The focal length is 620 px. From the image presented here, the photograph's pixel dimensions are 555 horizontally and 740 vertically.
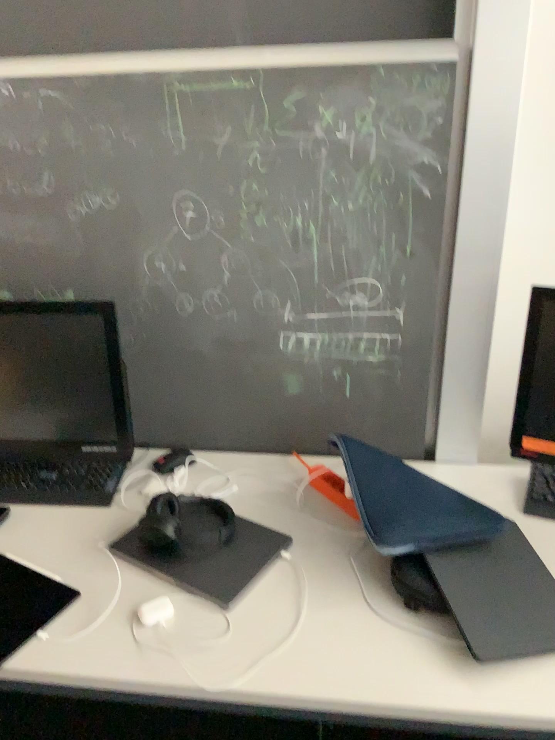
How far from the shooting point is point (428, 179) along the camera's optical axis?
1.30m

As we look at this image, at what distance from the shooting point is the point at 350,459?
1265 millimetres

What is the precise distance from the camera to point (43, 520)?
4.38ft

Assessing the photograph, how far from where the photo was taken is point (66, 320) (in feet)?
4.42

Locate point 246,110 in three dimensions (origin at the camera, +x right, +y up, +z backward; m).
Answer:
(-0.06, 0.53, -1.30)

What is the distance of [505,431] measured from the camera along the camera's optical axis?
1.73m

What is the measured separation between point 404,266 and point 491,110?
0.37 m

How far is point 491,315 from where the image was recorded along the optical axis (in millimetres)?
1622

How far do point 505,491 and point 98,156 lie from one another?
46.5 inches

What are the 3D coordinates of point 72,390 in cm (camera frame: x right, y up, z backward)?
(-46, -6, -139)

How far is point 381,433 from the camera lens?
1.56m

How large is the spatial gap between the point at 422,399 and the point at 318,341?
0.29 meters

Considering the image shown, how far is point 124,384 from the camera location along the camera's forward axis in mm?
1596

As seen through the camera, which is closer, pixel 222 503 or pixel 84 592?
pixel 84 592

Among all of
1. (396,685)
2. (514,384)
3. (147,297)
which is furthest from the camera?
(514,384)

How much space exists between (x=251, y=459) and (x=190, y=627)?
558 millimetres

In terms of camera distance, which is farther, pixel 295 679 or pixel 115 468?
pixel 115 468

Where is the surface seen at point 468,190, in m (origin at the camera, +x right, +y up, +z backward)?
(0.41, 0.36, -1.30)

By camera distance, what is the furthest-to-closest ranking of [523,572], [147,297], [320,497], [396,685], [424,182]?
[147,297], [320,497], [424,182], [523,572], [396,685]

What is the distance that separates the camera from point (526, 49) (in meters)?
1.39

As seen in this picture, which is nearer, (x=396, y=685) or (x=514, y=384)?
(x=396, y=685)

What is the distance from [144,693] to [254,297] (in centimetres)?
84

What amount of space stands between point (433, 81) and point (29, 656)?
1284 millimetres
